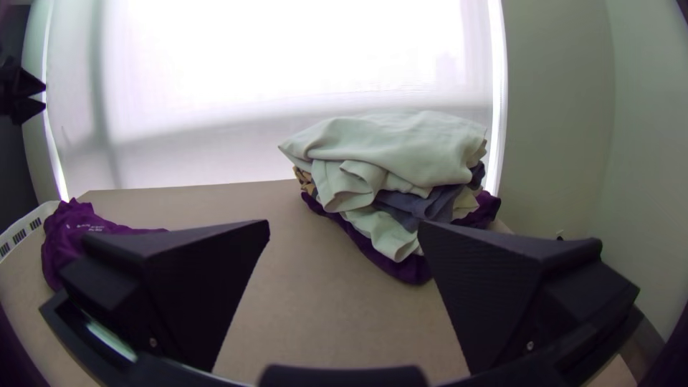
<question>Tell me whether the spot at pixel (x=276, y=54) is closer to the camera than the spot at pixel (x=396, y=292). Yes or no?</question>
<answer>No</answer>
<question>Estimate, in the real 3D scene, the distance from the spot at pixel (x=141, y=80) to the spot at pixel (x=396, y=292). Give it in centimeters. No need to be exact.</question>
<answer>83</answer>
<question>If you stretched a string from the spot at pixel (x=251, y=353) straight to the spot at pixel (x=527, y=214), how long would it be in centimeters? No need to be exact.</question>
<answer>80</answer>
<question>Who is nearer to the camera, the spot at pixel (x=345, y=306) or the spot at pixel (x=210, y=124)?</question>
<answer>spot at pixel (x=345, y=306)</answer>
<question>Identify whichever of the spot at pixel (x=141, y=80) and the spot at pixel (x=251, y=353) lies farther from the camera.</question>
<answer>spot at pixel (x=141, y=80)</answer>
